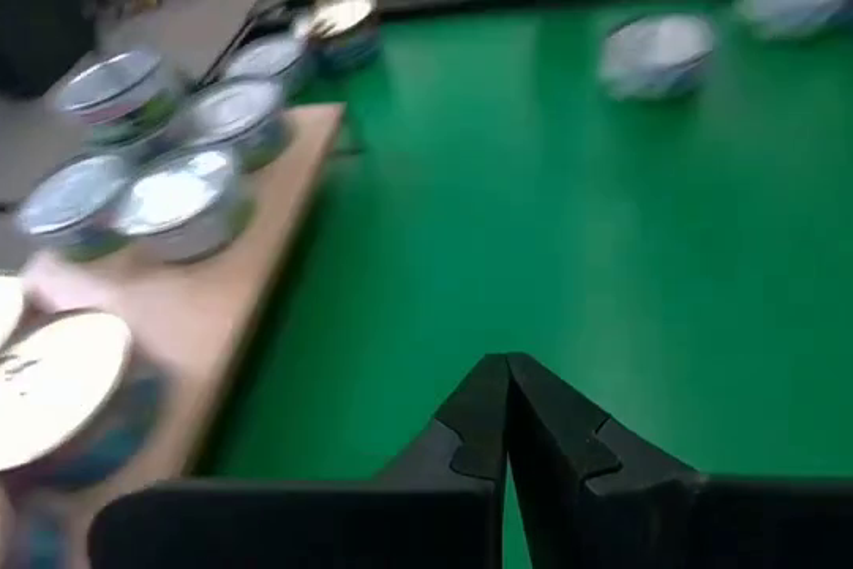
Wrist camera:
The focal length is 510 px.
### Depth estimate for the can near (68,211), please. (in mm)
345 mm

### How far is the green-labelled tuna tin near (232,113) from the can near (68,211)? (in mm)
130 mm

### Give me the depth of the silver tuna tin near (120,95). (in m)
0.363 m

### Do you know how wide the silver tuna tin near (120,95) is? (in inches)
3.0 in

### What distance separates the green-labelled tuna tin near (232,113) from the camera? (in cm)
38.1 cm

